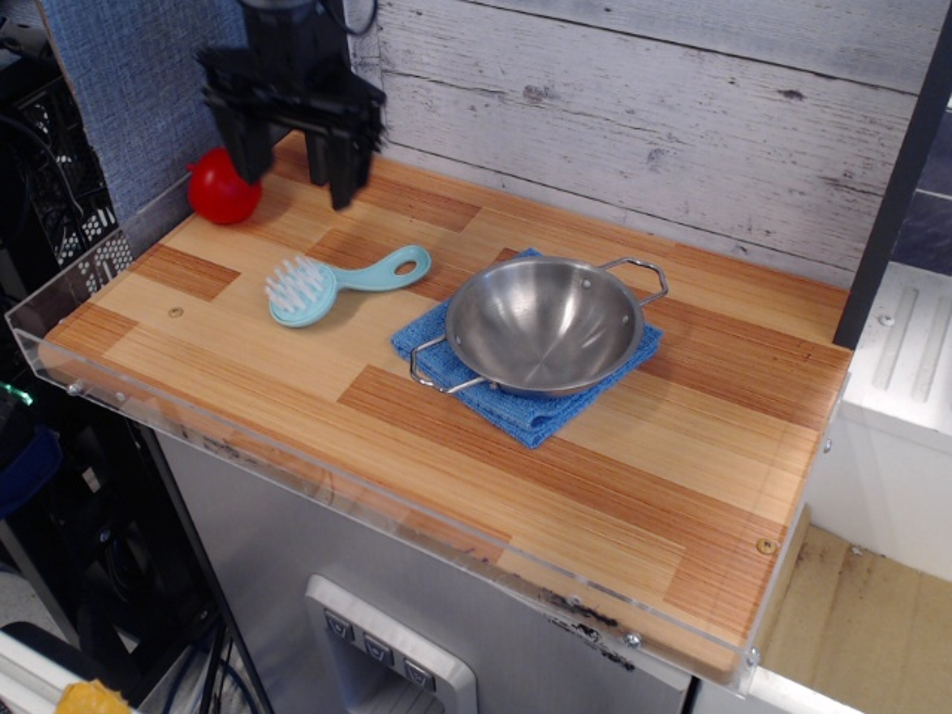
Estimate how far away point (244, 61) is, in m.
0.452
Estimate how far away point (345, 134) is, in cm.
44.0
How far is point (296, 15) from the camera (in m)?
0.408
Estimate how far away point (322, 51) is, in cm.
43.9
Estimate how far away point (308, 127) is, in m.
0.457
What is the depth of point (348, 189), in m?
0.466
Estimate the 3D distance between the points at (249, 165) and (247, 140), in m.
0.015
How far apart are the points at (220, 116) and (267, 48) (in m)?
0.054
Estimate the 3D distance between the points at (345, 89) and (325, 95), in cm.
1.1
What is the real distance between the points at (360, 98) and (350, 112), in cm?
1.3
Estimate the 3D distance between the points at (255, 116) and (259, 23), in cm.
6.0
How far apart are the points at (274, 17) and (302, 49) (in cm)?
2.3
